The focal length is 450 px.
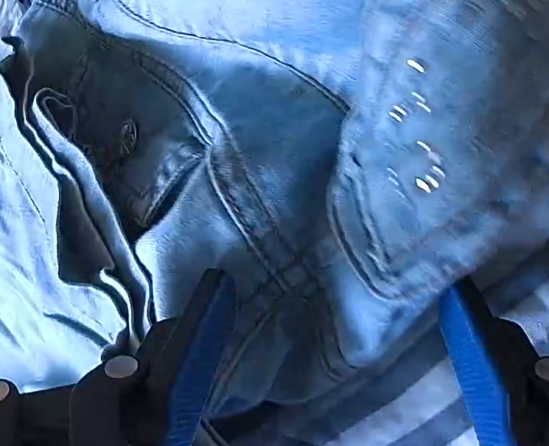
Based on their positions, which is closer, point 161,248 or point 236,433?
point 161,248

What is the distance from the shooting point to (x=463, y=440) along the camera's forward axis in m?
0.125

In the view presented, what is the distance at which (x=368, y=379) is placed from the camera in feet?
0.482

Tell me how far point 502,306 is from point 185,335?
86 millimetres

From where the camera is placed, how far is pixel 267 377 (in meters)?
0.137

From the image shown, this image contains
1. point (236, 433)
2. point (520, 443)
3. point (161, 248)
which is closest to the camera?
point (520, 443)

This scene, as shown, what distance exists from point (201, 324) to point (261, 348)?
4.0 centimetres

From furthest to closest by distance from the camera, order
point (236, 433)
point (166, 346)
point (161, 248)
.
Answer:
1. point (236, 433)
2. point (161, 248)
3. point (166, 346)

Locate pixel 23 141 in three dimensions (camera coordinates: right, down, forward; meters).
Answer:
(-0.113, -0.031, 0.179)

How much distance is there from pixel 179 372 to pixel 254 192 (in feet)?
0.197

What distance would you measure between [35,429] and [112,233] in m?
0.093

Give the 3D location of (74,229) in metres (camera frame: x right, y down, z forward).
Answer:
(-0.076, 0.005, 0.162)

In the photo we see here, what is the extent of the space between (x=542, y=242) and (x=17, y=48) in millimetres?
239

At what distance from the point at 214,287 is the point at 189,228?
0.027 metres

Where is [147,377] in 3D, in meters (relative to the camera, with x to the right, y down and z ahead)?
(-0.024, 0.029, 0.081)

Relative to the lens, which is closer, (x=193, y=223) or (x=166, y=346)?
(x=166, y=346)

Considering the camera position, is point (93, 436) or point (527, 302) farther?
point (527, 302)

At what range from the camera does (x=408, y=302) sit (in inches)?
4.26

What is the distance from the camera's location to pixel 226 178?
129 millimetres

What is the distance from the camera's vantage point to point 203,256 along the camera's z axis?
0.129 m

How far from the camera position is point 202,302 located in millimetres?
103

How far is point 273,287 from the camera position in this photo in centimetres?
13.1

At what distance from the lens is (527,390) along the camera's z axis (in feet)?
0.231
